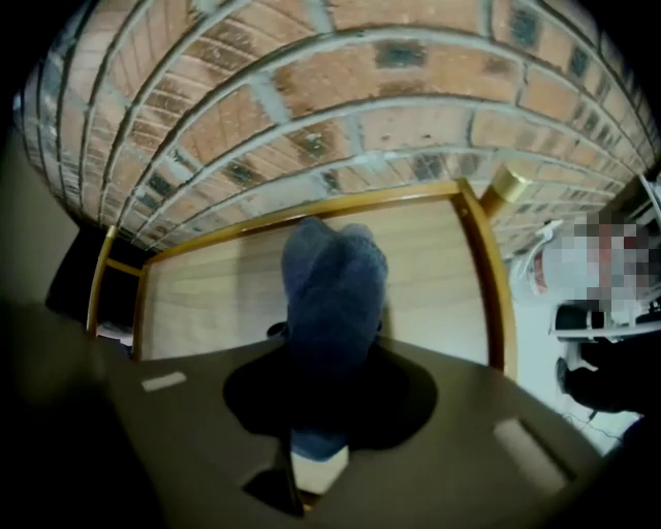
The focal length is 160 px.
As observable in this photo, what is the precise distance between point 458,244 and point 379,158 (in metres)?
0.13

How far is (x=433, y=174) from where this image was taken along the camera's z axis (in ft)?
0.56

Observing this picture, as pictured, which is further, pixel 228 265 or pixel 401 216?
pixel 228 265

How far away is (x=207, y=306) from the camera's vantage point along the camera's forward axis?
15.4 cm

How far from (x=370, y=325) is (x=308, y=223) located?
0.252 feet

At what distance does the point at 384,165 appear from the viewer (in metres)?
0.17

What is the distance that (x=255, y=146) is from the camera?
135mm

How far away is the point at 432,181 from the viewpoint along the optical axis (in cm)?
18.4

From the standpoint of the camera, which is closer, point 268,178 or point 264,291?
point 264,291

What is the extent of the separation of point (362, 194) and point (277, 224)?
0.279 feet

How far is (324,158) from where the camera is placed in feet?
0.52

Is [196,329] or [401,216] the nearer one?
[401,216]

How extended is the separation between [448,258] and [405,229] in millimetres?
39

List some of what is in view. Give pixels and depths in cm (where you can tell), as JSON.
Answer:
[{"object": "dark blue fuzzy cloth", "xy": [333, 278], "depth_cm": 7.6}, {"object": "brass-coloured metal rail", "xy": [495, 270]}]

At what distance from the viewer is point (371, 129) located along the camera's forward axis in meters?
0.12

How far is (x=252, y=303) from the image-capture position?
5.31 inches

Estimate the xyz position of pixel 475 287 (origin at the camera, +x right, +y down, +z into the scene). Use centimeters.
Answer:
(10.1, 2.0, 8.5)

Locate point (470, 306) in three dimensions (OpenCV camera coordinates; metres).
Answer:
(0.095, 0.032, 0.083)
